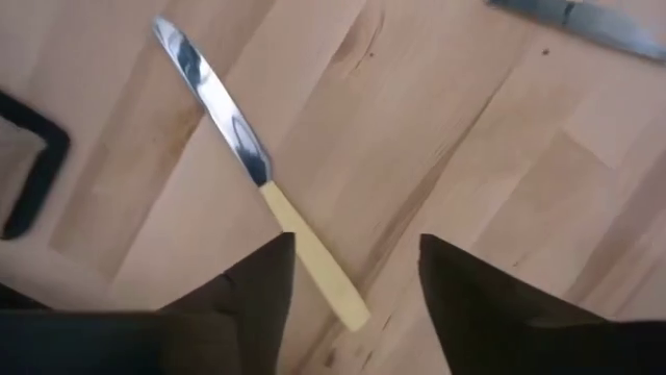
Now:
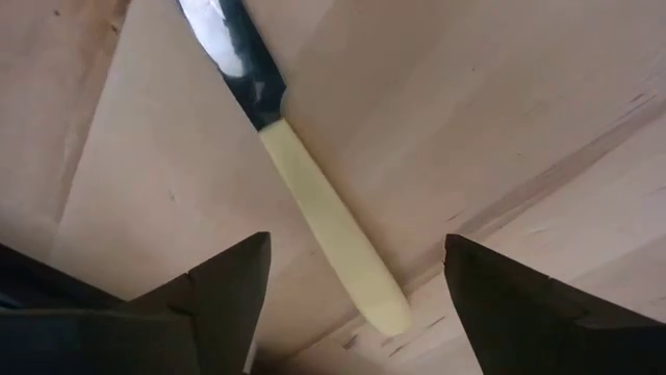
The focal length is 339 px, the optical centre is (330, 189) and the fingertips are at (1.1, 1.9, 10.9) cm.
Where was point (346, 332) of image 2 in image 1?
[327, 346]
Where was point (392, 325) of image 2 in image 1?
[356, 316]
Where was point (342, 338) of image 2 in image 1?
[323, 355]
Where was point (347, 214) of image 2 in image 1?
[313, 235]
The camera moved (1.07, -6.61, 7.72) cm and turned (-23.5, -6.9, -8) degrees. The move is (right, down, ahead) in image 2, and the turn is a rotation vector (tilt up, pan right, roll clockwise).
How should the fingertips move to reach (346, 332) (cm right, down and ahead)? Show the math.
In image 1: (327, 346)
Lens distortion: small
With the camera's turn undone = (327, 346) rotated by (23.5, 6.9, 8) degrees = (356, 198)
Shift in y = 198 − 332 = -134 px
Pixels from centre = 198 − 189 = 9 px
Depth = (focal length × move down − pixels from centre × move ahead) ÷ shift = (339 × (-6.61) − 9 × 7.72) ÷ (-134) = (-2240.79 − 69.48) ÷ (-134) = -2310.27 ÷ (-134) = 17.2 cm
Right of the camera = (x − centre x) × depth ÷ focal length = (346 − 330) × 17.2 ÷ 339 = 0.8 cm
Down from the camera = (y − centre y) × depth ÷ focal length = (332 − 189) × 17.2 ÷ 339 = 7.3 cm
From the fingertips = (right, down, depth) − fingertips = (0.8, 7.3, 17.2) − (1.1, 1.9, 10.9) = (-0.3, 5.4, 6.3) cm
Would closing now pinch that exact spot? no
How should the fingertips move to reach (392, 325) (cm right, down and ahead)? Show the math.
In image 1: (356, 316)
Lens distortion: small
With the camera's turn undone = (356, 316) rotated by (23.5, 6.9, 8) degrees = (387, 177)
Shift in y = 177 − 325 = -148 px
Pixels from centre = 177 − 189 = -12 px
Depth = (focal length × move down − pixels from centre × move ahead) ÷ shift = (339 × (-6.61) − (-12) × 7.72) ÷ (-148) = (-2240.79 − (-92.64)) ÷ (-148) = -2148.15 ÷ (-148) = 14.5 cm
Right of the camera = (x − centre x) × depth ÷ focal length = (392 − 330) × 14.5 ÷ 339 = 2.7 cm
Down from the camera = (y − centre y) × depth ÷ focal length = (325 − 189) × 14.5 ÷ 339 = 5.8 cm
From the fingertips = (right, down, depth) − fingertips = (2.7, 5.8, 14.5) − (1.1, 1.9, 10.9) = (1.6, 3.9, 3.6) cm
Would closing now pinch that exact spot? no
